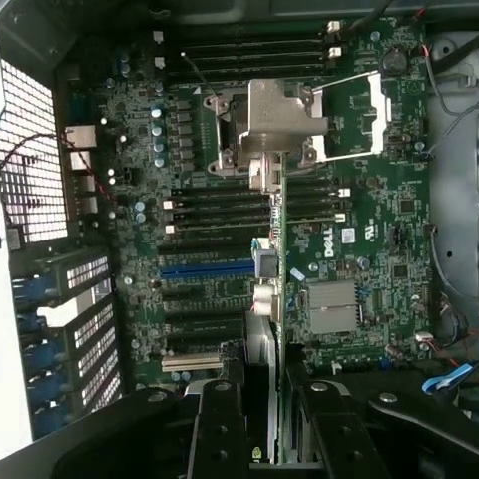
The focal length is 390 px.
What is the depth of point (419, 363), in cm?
35.4
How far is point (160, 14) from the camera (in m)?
0.31
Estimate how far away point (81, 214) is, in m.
0.33
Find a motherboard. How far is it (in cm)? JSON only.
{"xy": [164, 95], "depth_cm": 33.6}
